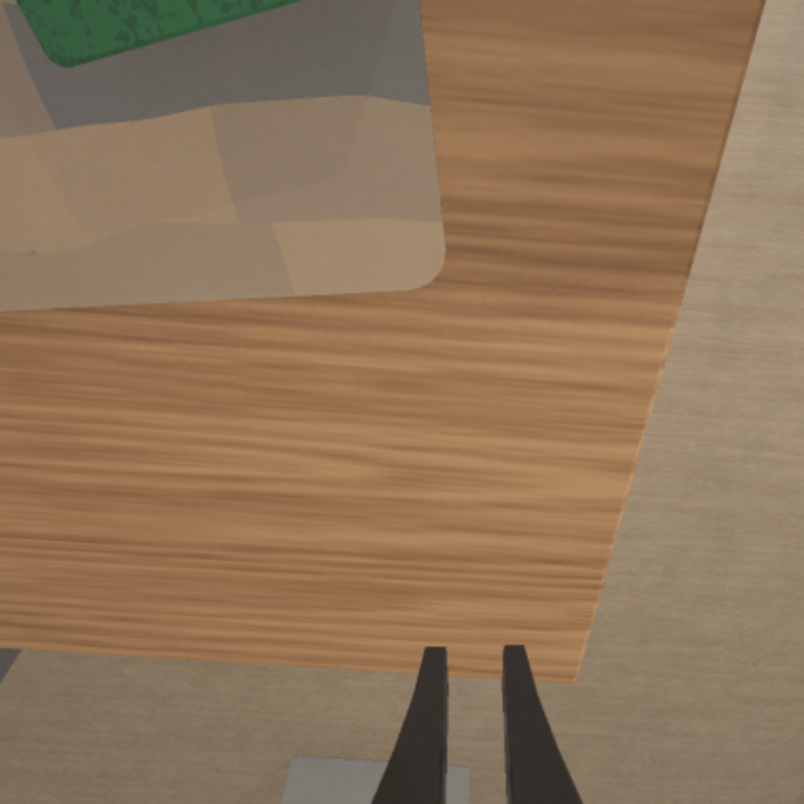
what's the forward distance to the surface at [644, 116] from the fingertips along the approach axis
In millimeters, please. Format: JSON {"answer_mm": 108}
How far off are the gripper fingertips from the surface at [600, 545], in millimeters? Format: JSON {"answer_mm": 149}
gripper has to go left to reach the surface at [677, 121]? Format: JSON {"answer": false}
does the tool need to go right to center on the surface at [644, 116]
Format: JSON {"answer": true}
